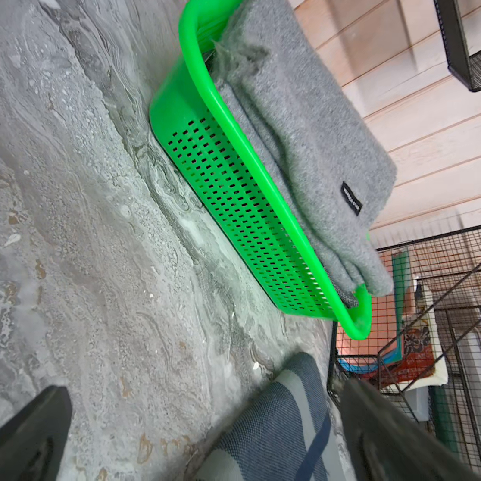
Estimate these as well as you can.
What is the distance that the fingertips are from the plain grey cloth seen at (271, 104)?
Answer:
18.2 centimeters
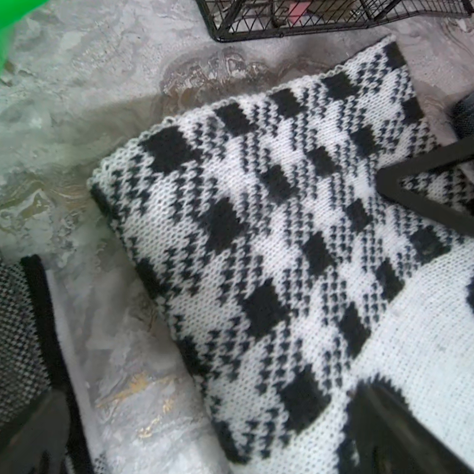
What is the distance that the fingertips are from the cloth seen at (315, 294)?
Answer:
9.8 centimeters
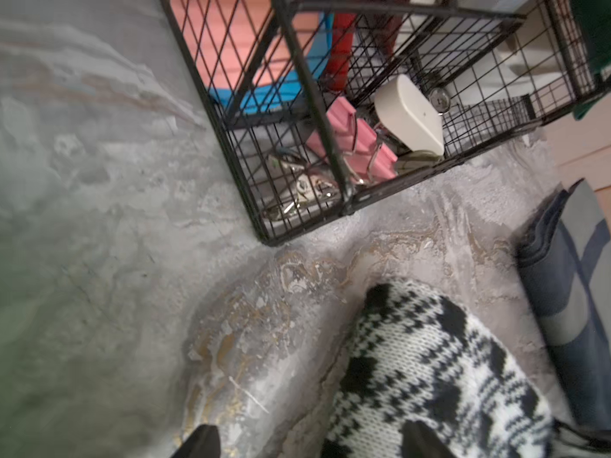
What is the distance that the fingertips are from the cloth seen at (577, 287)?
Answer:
34.4 centimeters
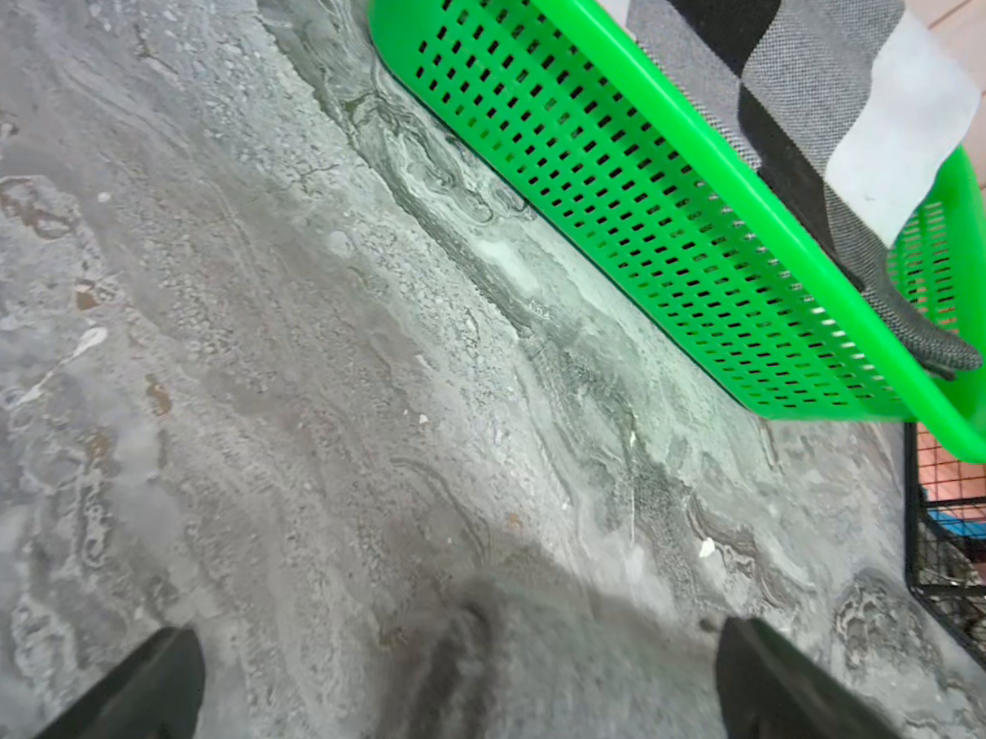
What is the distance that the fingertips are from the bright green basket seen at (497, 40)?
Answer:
18.1 centimeters
